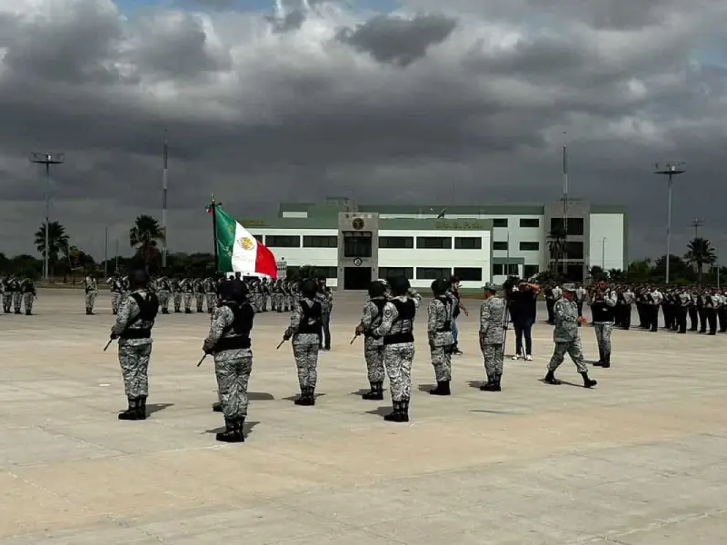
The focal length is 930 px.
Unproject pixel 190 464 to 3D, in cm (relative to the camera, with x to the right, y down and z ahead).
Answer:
(-166, 185, 910)

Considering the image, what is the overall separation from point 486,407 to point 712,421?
10.0 ft

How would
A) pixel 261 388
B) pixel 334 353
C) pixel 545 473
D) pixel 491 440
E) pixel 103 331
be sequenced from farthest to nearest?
pixel 103 331
pixel 334 353
pixel 261 388
pixel 491 440
pixel 545 473

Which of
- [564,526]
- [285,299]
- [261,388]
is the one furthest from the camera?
[285,299]

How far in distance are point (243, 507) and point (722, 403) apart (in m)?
8.77

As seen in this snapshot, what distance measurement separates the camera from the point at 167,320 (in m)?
36.6

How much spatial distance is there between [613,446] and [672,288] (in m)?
26.0

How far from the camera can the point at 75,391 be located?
14424mm

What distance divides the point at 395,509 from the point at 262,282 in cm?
4057

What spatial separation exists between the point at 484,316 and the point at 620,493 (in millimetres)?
7358

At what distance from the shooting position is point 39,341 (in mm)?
23950

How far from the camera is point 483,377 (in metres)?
17.1

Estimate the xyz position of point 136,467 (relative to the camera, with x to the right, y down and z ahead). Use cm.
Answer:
(-213, 184, 896)

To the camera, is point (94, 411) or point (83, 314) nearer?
point (94, 411)

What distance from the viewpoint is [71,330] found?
2895 centimetres

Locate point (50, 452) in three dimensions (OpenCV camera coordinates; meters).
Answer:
(-3.14, 1.82, 9.63)

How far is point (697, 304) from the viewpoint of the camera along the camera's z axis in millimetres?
32208

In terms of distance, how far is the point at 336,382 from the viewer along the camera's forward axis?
15979 mm

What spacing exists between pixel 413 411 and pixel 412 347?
3.85 feet

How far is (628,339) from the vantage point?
28.3 metres

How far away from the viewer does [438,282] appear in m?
14.5

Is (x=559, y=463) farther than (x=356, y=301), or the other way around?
(x=356, y=301)

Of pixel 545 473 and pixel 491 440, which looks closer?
pixel 545 473
